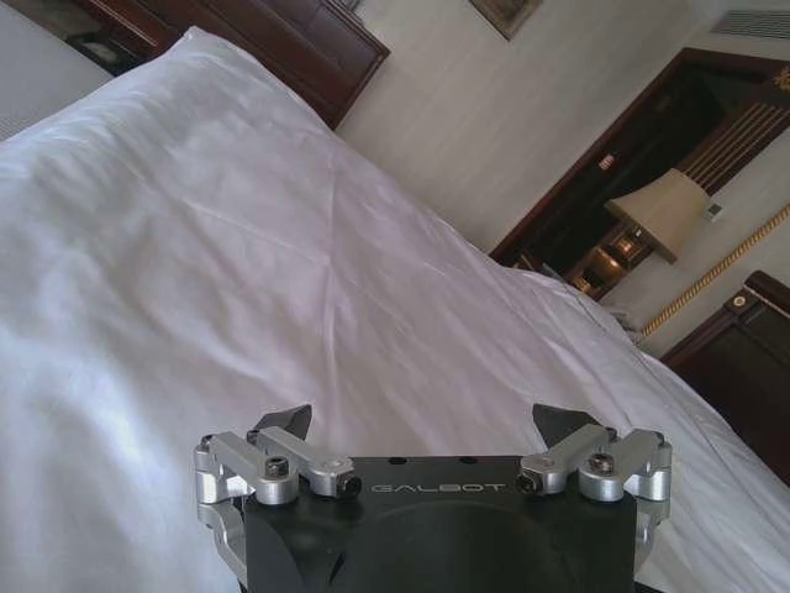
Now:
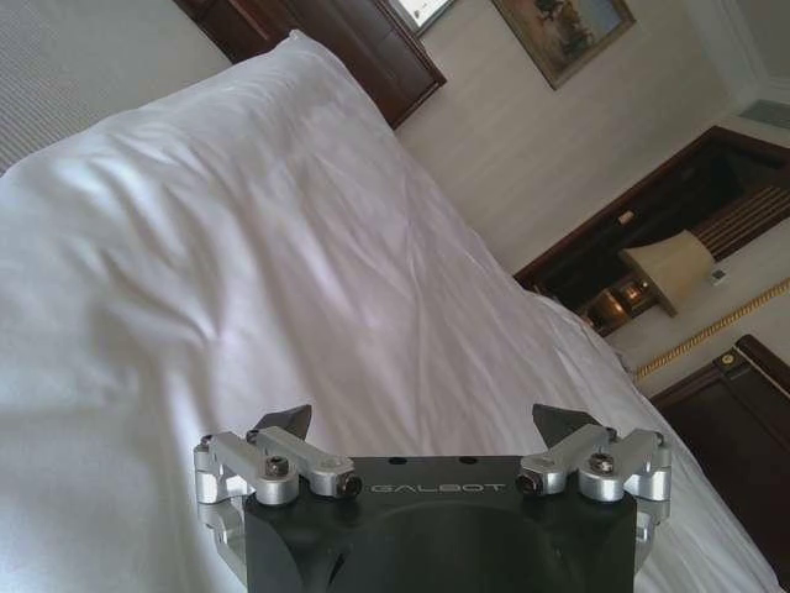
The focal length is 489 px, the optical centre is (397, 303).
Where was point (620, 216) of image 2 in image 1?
[600, 162]
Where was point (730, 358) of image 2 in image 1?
[741, 300]
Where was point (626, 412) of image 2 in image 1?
[642, 398]
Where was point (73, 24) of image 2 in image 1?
out of view
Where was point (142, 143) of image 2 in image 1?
out of view
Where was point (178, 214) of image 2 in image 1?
out of view
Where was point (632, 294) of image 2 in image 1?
[626, 246]
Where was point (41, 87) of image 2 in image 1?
out of view
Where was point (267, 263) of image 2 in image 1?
out of view
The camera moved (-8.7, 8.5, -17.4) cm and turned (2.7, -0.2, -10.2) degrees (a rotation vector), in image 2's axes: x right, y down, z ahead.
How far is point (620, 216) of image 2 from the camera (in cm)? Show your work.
Match in image 1: (600, 162)
Lens distortion: small
Without the rotation = (600, 162) rotated by (-2.7, 0.2, 10.2) degrees = (619, 224)
Parallax in y = 224 - 216 = 8 px, too small to triangulate
Depth by eye ≈ 356.2 cm
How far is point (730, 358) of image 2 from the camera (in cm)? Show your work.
Match in image 1: (741, 300)
Lens distortion: small
Without the rotation = (741, 300) rotated by (-2.7, 0.2, 10.2) degrees = (738, 384)
Parallax in y = 384 - 358 = 26 px
Pixels from centre = 384 - 303 = 81 px
Depth = (focal length × move down - pixels from centre × move ahead) / parallax = (489 × 8.5 - 81 × (-17.4)) / 26 = (4156.5 - (-1409.4)) / 26 = 5565.9 / 26 = 214.1 cm
